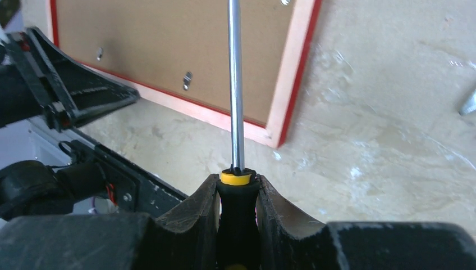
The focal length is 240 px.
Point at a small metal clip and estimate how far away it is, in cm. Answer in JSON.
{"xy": [187, 79], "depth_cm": 28.0}
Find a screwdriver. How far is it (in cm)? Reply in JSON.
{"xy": [238, 247], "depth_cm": 11.3}
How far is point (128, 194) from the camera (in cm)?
40.9
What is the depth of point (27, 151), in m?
0.59
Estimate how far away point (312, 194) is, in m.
0.25
